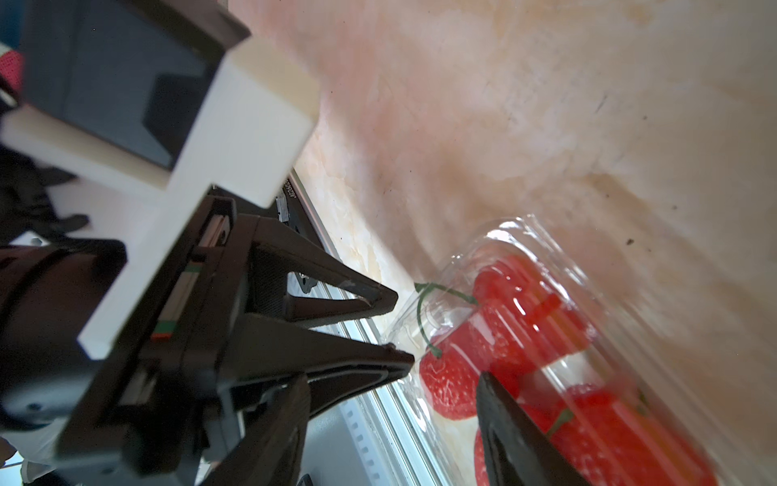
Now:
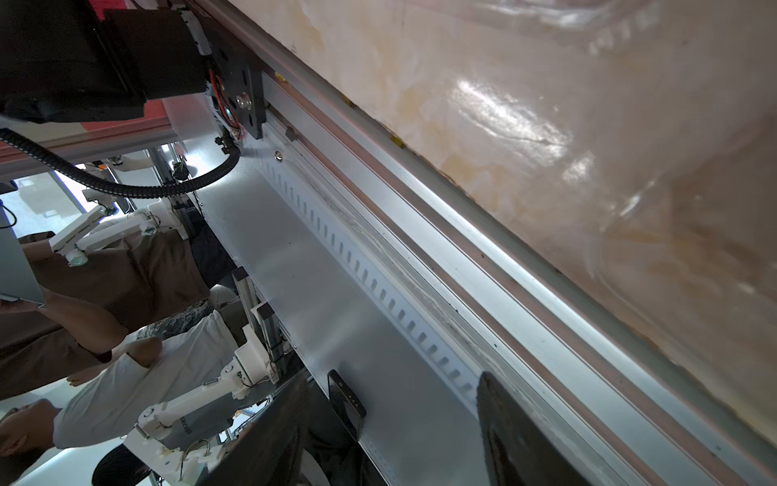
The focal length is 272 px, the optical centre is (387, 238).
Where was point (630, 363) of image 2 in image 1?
out of view
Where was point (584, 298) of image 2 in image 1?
out of view
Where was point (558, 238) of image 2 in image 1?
out of view
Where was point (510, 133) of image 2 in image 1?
out of view
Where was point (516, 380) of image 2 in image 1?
out of view
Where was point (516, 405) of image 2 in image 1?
on the gripper
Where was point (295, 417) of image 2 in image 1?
on the gripper
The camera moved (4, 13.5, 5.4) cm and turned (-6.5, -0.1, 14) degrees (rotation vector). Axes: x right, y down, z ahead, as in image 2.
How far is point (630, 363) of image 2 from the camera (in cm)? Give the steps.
In image 1: out of view, so can't triangulate
Estimated depth ≈ 10.7 cm
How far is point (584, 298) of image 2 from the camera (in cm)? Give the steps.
In image 1: out of view, so can't triangulate
Estimated depth ≈ 11.0 cm
